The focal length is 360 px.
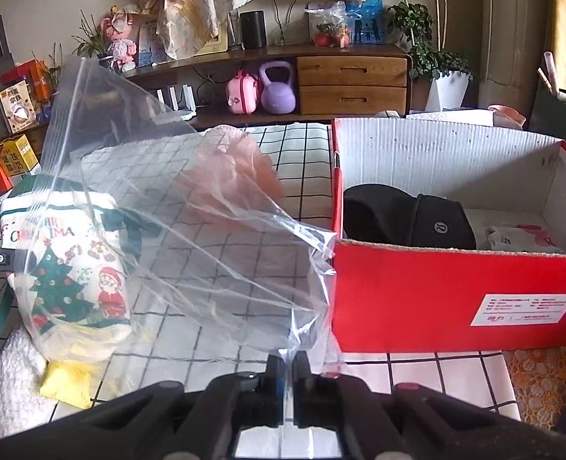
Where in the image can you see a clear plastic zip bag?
[181, 215]

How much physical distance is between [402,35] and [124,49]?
1465mm

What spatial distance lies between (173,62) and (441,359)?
1.900 m

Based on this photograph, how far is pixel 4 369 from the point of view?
21.0cm

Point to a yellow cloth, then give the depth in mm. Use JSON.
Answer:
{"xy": [69, 380], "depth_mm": 222}

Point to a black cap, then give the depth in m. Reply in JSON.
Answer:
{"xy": [408, 220], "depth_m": 0.312}

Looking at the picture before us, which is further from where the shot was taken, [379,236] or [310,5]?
[310,5]

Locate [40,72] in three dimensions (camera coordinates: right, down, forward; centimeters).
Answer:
(-156.0, -107.5, 179.2)

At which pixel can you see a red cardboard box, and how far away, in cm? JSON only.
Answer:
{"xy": [491, 293], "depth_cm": 19.0}

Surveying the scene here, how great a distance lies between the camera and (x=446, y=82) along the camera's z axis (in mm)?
1419

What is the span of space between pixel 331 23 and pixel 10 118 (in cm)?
195.0

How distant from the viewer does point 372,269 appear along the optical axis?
0.193 meters

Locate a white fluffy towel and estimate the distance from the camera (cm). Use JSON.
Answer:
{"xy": [11, 380], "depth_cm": 20.5}

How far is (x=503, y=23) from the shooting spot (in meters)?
1.172

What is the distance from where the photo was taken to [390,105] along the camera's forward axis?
5.047ft

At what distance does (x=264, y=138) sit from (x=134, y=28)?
1668 millimetres

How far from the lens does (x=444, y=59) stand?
4.502ft

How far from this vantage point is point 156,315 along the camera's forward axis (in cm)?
29.6

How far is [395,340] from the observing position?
0.234m

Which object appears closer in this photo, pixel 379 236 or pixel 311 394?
pixel 311 394

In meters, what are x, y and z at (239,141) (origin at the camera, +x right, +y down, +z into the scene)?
(-0.044, -0.093, 0.366)

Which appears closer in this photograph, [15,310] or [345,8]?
[15,310]
